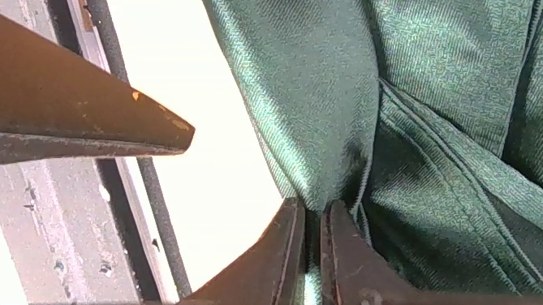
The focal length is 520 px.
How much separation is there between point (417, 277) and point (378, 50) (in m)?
0.06

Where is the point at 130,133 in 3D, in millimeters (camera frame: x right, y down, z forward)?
(-33, -5, 127)

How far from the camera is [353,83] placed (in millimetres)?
134

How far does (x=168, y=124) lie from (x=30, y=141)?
1.56 inches

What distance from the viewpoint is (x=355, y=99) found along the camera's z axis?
5.30 inches

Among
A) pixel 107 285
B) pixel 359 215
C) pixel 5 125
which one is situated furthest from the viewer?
pixel 107 285

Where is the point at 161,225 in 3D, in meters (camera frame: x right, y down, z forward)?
(-0.048, 0.032, 0.237)

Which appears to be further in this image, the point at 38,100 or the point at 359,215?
the point at 359,215

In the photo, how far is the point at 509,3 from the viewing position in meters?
0.11

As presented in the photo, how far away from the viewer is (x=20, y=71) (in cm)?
12.0

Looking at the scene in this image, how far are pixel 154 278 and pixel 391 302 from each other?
234mm

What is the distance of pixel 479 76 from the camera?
0.394 feet

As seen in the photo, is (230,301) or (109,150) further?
(109,150)

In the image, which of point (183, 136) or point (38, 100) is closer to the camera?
point (38, 100)

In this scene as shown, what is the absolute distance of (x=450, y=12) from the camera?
121 millimetres

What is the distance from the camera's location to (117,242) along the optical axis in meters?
0.25

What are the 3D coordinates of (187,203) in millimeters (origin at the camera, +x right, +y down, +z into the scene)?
(-33, 20, 210)

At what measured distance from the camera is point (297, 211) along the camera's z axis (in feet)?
0.42

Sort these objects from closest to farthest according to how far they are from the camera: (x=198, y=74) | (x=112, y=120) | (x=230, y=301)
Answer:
(x=230, y=301)
(x=112, y=120)
(x=198, y=74)

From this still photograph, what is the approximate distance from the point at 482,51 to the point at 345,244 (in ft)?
0.18

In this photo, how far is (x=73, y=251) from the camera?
0.28 m

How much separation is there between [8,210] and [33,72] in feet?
0.70

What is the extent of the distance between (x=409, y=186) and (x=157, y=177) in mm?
120
